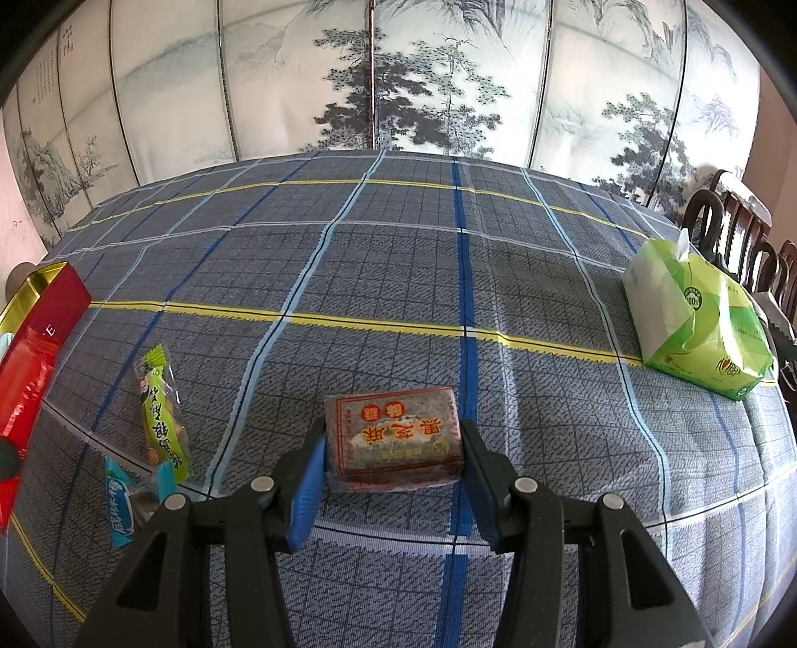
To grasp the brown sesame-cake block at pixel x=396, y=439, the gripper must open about 47 mm.
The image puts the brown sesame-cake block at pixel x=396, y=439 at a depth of 102 mm.
